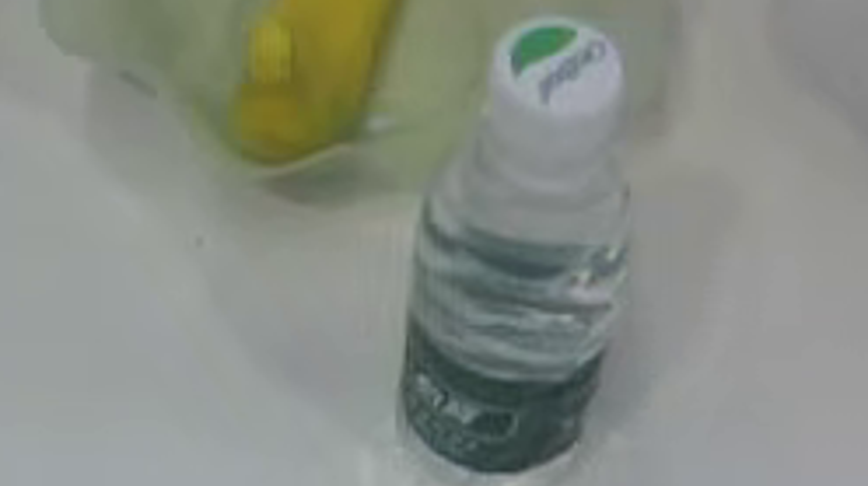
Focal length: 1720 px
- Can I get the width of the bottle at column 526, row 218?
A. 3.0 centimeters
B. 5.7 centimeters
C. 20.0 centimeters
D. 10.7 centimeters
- B.
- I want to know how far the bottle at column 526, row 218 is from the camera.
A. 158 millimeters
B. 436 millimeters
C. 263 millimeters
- B.
